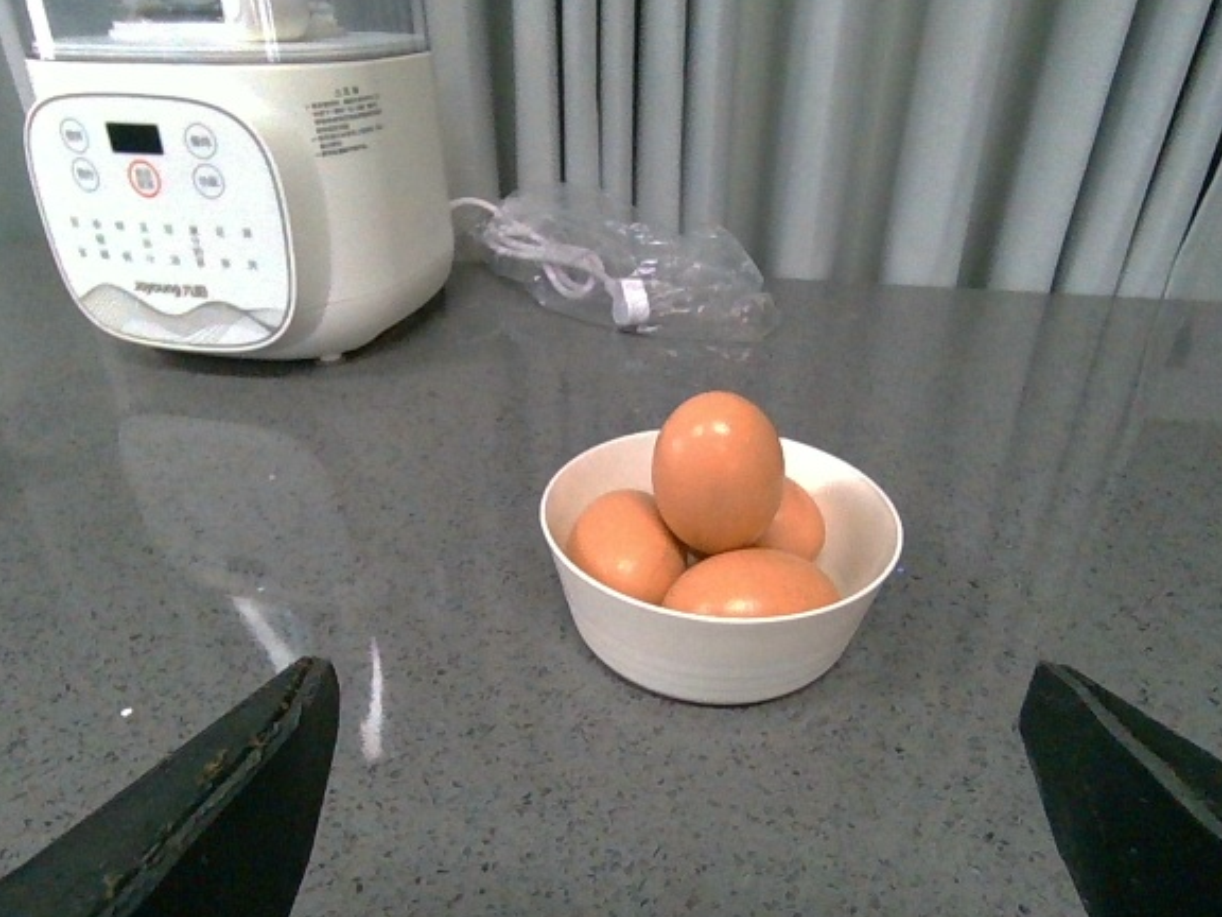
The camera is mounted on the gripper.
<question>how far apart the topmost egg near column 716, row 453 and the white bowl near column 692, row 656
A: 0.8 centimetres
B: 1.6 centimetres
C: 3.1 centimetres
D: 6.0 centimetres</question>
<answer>D</answer>
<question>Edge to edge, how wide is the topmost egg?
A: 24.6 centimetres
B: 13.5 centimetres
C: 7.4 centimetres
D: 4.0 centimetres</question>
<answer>D</answer>
